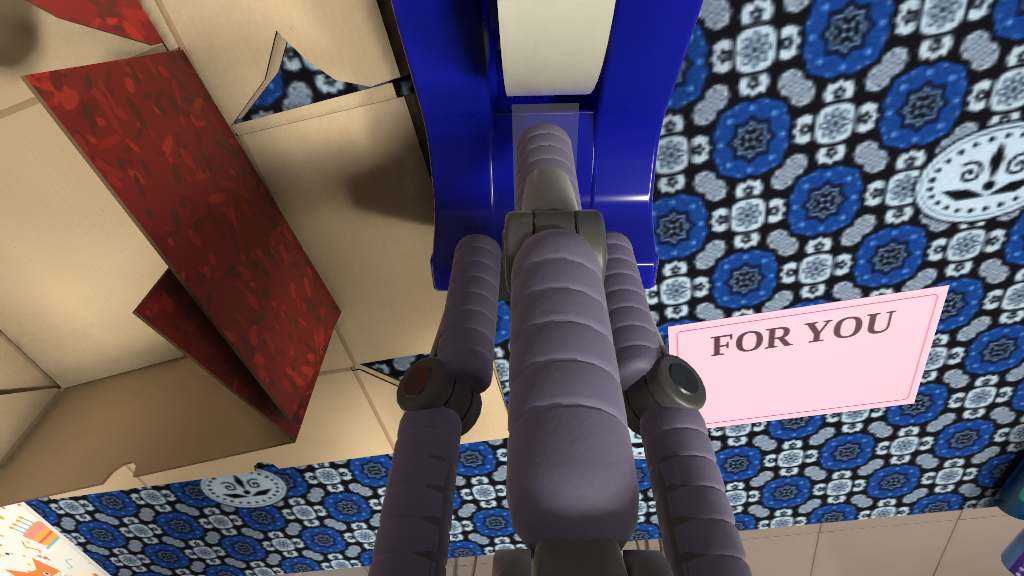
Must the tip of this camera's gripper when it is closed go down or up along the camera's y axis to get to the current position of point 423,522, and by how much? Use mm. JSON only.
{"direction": "down", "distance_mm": 54}

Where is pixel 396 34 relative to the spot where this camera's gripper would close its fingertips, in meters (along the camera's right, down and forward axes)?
(-0.050, -0.080, 0.045)

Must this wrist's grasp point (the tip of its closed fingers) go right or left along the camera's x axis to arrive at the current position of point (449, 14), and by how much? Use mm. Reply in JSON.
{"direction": "left", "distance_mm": 24}

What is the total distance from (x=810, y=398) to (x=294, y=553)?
1.173 ft

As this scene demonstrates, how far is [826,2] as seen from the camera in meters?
0.168

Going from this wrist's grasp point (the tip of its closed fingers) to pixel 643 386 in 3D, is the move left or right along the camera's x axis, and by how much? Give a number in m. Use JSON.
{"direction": "right", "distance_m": 0.021}

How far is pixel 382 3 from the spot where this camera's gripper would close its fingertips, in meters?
0.110

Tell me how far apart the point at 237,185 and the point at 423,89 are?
93mm

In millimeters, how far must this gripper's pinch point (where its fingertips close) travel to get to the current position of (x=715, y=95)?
107

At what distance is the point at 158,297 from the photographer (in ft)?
0.486

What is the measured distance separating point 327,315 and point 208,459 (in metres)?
0.072

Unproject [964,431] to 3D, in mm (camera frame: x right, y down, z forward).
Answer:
(254, 80, 275)

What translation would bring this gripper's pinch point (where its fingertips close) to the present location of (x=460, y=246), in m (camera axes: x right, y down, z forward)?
(-0.023, -0.001, 0.010)

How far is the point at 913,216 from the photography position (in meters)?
0.208

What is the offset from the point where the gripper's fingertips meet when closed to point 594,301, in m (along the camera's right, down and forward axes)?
(0.002, 0.013, -0.066)

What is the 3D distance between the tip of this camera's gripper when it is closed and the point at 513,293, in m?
0.062

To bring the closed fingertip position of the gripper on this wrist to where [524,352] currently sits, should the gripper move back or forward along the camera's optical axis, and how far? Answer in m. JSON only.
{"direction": "back", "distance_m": 0.071}

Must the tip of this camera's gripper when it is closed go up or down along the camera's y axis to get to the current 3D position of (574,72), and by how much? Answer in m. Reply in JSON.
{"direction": "up", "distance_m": 0.031}

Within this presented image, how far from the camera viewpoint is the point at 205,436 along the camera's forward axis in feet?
0.666

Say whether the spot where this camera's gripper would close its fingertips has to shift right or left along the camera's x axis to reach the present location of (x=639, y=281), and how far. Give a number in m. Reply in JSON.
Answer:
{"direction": "right", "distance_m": 0.025}
